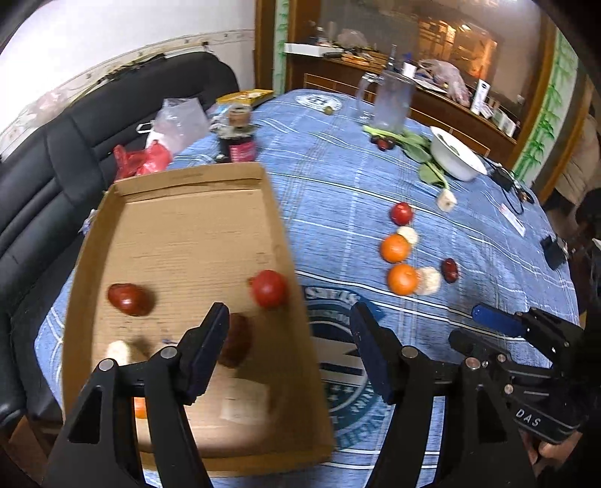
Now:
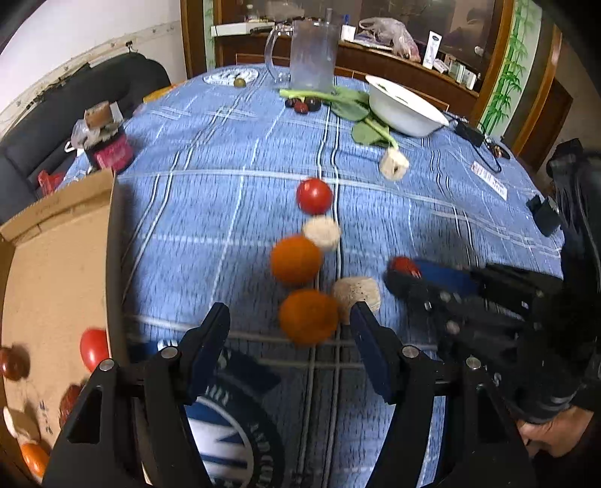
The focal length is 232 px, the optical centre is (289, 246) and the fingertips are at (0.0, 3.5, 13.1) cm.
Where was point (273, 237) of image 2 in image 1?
[378, 234]
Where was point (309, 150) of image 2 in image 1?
[393, 181]
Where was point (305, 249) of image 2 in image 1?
[404, 242]
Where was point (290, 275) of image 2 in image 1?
[394, 257]
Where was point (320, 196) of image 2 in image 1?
[408, 214]
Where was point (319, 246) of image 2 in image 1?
[410, 243]
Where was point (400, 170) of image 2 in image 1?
[450, 204]
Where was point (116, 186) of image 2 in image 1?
[265, 177]
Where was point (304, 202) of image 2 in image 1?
[397, 216]
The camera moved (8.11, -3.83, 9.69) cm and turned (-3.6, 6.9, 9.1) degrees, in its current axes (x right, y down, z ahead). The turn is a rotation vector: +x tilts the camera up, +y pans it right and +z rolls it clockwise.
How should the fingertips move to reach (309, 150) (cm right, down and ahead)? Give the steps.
Same point in image 1: (393, 181)
Lens distortion: too large to triangulate
Depth ≈ 24.3 cm
Right of the camera ≈ 2.2 cm
Down from the camera ≈ -10.7 cm
From the fingertips = (right, down, depth) - fingertips = (2.2, -10.7, 24.3) - (0.0, 3.5, 13.1) = (2.2, -14.2, 11.2) cm
If I closed now, would that point be between the fingertips? no
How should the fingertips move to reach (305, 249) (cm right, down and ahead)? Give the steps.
Same point in image 1: (404, 242)
Lens distortion: too large to triangulate
Depth ≈ 14.1 cm
Right of the camera = (x - centre x) × depth / focal length = (305 - 289) × 14.1 / 232 = 1.0 cm
Down from the camera = (y - centre y) × depth / focal length = (249 - 246) × 14.1 / 232 = 0.2 cm
From the fingertips = (right, down, depth) - fingertips = (1.0, 0.2, 14.1) - (0.0, 3.5, 13.1) = (1.0, -3.3, 1.0) cm
If I closed now, would that point be between the fingertips? no
